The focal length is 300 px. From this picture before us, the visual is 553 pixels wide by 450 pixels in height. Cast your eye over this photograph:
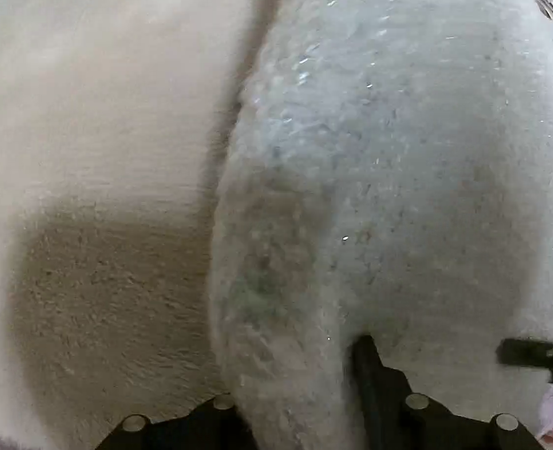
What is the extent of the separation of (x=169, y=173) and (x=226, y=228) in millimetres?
32

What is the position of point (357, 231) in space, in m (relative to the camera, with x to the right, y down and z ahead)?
(0.032, 0.002, 0.117)

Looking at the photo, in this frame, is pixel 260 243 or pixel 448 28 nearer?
pixel 260 243

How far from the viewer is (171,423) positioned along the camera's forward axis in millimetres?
71

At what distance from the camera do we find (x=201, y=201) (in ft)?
0.37

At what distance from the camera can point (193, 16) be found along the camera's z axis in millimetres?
112

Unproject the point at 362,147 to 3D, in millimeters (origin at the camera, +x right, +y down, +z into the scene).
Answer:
(35, -33, 119)

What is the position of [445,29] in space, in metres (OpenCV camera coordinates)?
(0.097, -0.125, 0.137)

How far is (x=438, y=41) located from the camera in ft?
0.44

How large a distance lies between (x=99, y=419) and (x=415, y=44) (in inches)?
9.37

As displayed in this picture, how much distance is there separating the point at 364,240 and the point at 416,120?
66mm

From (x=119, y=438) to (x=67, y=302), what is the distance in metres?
0.06

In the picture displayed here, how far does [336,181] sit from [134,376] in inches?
4.47

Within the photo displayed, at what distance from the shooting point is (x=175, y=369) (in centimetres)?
10.9

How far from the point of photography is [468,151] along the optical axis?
0.14 meters

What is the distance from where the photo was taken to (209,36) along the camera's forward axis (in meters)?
0.11

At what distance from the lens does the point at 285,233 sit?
0.345ft

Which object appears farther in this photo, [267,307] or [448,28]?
[448,28]

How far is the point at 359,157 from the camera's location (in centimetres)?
11.9
